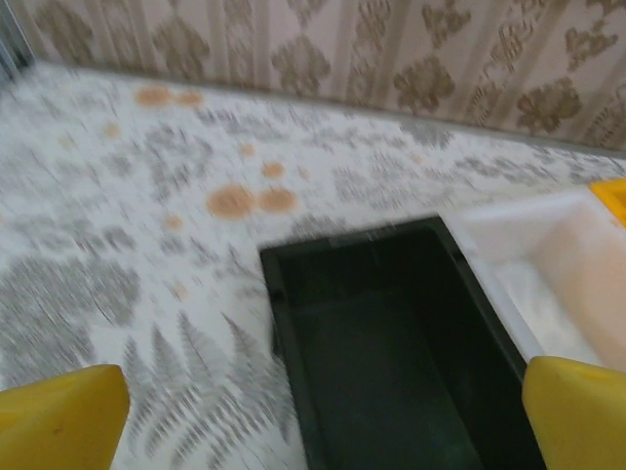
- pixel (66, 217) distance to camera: 13.1 in
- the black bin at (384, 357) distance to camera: 10.9 in
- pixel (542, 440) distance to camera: 3.3 in
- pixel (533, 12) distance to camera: 14.7 in
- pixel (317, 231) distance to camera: 13.5 in
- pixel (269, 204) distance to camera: 14.0 in
